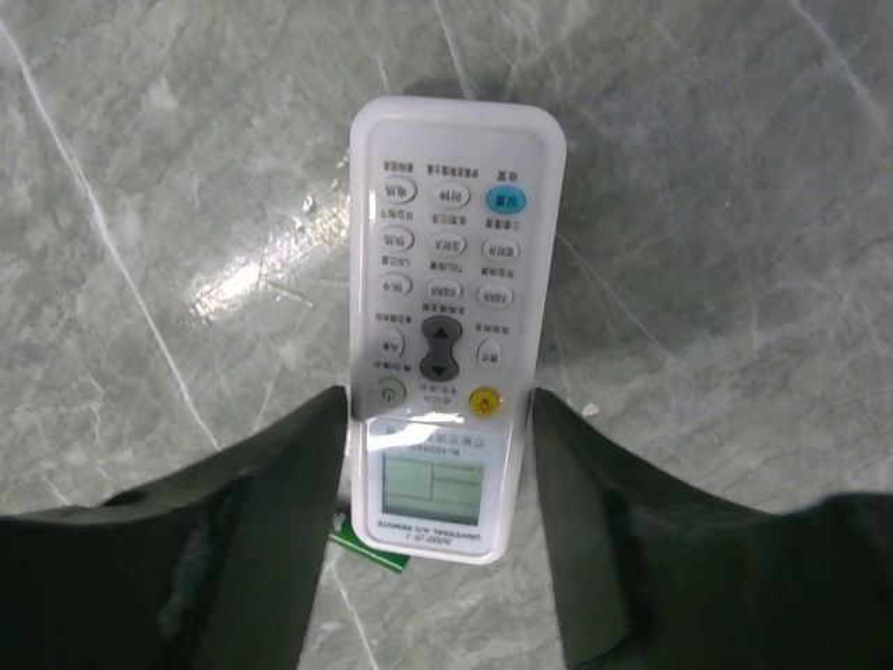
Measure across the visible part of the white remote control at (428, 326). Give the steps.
Physical size ≈ 4.8 cm
Opposite edges: (351, 318), (537, 339)
Size in the image = √((537 - 351)² + (339 - 318)²) = 187 px
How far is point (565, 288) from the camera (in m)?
0.155
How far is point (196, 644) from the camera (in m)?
0.071
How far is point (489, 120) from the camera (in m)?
0.121
